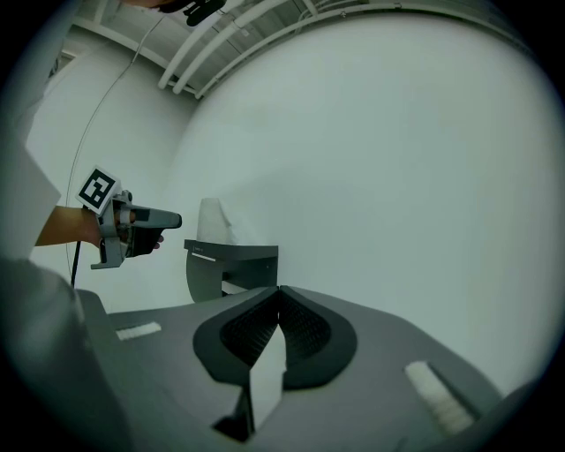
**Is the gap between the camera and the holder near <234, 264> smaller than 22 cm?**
no

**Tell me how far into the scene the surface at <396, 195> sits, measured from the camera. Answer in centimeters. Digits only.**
17.4

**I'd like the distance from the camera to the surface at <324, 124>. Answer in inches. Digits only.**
10.2

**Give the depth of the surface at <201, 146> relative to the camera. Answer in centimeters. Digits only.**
62.3

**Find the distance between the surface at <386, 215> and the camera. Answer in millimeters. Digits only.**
182

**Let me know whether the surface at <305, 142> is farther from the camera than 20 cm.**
yes

